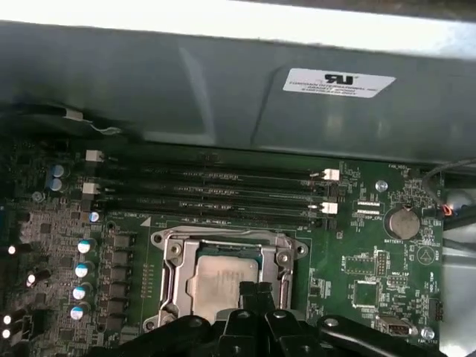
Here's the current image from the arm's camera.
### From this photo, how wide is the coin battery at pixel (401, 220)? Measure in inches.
0.8 inches.

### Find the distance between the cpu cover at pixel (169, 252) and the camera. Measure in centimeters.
18.6 centimeters.

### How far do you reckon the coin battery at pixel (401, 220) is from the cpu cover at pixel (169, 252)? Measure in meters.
0.151 meters.

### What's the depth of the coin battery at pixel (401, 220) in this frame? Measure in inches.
7.5 inches.

